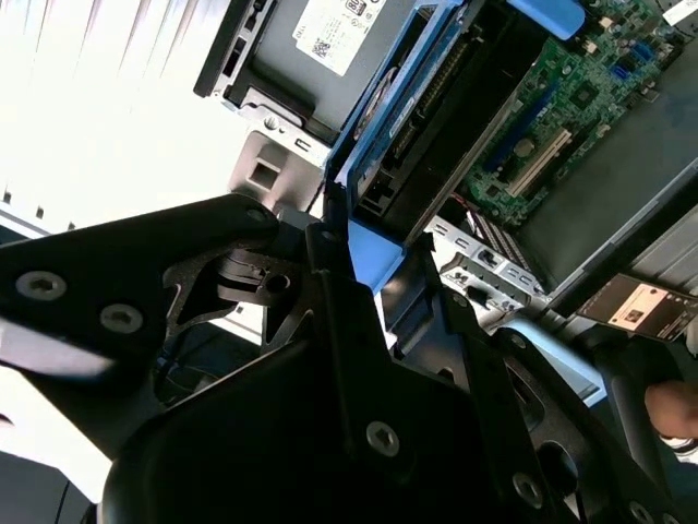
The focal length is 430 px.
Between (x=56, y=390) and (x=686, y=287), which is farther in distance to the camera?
(x=686, y=287)

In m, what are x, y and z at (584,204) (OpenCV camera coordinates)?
(0.230, -0.054, 0.417)

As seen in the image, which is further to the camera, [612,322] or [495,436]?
[612,322]

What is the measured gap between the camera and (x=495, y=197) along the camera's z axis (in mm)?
491

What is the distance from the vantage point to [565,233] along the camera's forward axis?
0.418 meters

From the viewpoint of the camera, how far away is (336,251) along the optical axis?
107mm

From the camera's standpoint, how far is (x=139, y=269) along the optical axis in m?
0.076

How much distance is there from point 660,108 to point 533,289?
0.214m

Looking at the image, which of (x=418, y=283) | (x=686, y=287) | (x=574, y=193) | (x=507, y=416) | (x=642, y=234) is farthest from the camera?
(x=686, y=287)

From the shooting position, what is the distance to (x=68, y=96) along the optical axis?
18.29 inches

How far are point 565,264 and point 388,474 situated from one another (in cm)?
37.6

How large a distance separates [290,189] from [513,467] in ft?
1.510

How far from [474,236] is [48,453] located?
326 mm

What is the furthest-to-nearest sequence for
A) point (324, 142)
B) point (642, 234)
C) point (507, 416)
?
point (642, 234)
point (324, 142)
point (507, 416)

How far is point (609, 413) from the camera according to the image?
605 mm

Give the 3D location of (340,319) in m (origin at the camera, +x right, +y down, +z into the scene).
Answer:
(-0.001, 0.012, 0.084)

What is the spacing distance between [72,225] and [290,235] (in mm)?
552

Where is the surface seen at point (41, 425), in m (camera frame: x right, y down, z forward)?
(-0.046, 0.025, 0.065)

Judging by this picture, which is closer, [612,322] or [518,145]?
[518,145]

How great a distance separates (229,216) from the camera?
0.326 feet

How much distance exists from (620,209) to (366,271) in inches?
12.65

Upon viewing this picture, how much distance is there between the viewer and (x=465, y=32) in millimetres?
115

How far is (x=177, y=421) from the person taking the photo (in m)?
0.060
